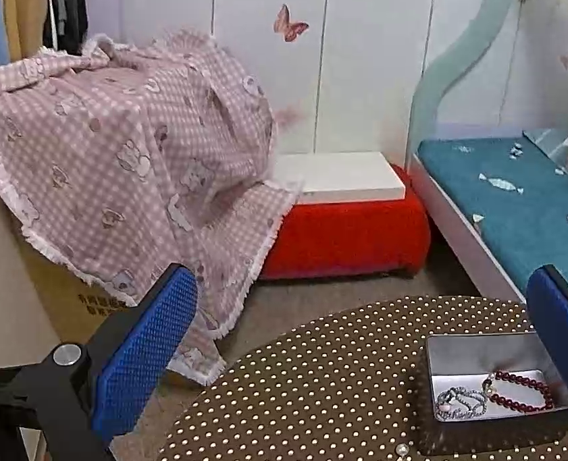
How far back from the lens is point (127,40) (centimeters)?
About 129.2 cm

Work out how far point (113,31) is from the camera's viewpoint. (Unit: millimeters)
About 1224 mm

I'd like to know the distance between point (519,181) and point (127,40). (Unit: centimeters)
About 148.9 cm

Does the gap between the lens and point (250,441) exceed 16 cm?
Yes

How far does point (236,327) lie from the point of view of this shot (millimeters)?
About 1354 mm

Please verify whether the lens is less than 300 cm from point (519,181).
Yes

